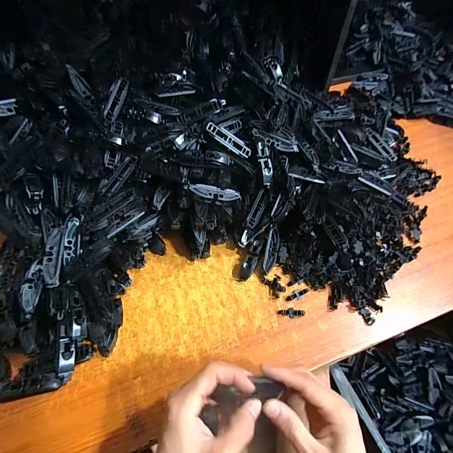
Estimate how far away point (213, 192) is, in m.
0.365
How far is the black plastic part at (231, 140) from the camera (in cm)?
39.1
